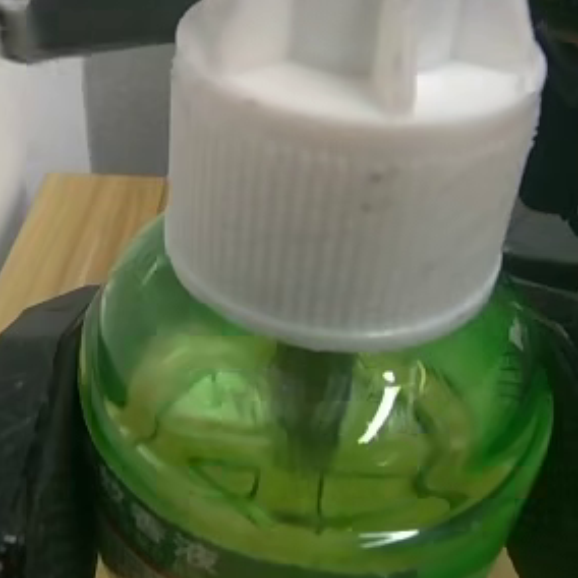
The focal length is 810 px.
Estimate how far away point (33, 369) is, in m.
0.069
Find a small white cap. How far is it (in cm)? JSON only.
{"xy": [359, 80], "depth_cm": 5.3}
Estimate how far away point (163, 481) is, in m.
0.062
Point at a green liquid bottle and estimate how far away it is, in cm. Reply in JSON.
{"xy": [310, 507], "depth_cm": 6.0}
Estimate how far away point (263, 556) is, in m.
0.061
